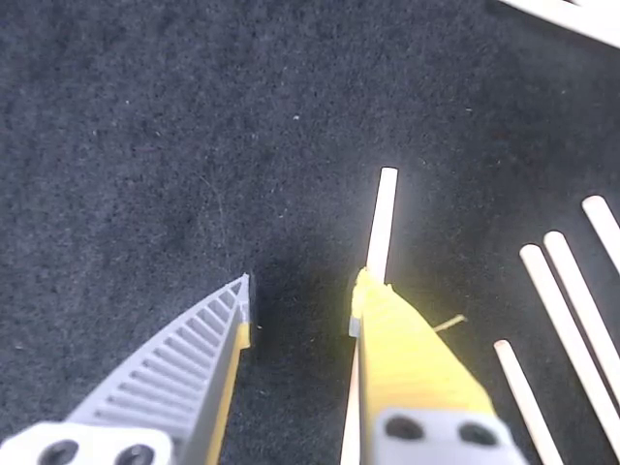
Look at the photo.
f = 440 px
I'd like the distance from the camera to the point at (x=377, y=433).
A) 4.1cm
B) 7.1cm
B

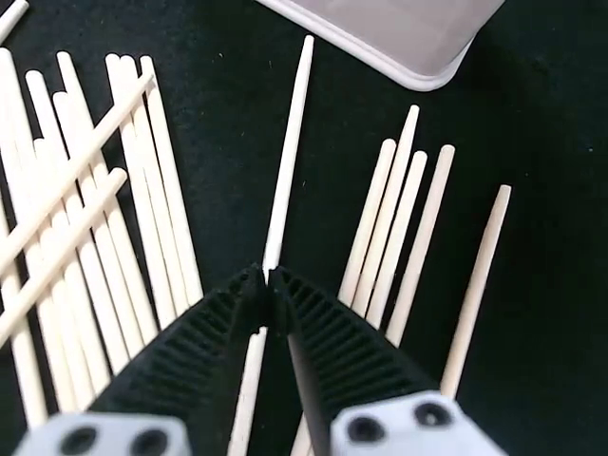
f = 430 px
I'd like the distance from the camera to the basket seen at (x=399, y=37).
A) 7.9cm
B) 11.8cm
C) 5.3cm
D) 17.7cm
D

